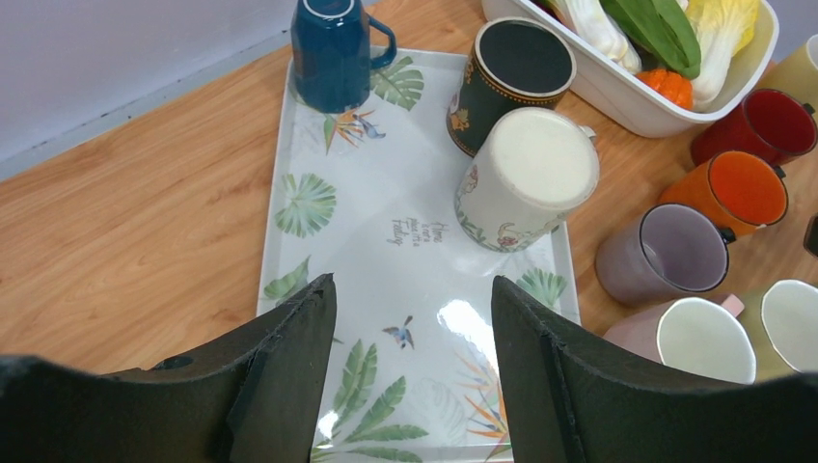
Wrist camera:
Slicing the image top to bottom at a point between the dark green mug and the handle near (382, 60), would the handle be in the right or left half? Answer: left
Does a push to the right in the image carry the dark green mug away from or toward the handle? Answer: away from
